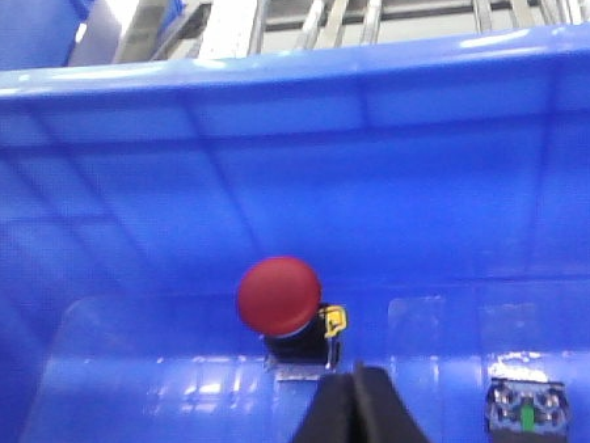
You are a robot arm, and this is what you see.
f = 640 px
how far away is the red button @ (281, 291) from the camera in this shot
~27.5 centimetres
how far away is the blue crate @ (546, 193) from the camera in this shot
~27.7 centimetres
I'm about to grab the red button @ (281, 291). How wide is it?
~3.6 centimetres
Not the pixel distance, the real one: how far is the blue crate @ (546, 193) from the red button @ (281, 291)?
~12.1 centimetres
